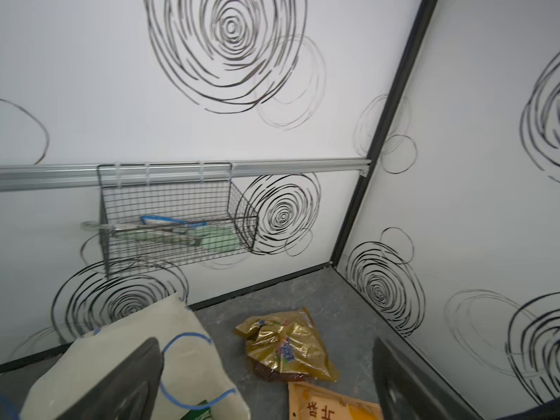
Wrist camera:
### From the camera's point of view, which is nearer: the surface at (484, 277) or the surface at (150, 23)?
surface at (150, 23)

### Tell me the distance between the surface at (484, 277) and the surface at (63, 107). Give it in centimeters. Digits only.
96.5

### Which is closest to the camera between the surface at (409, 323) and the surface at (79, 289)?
surface at (79, 289)

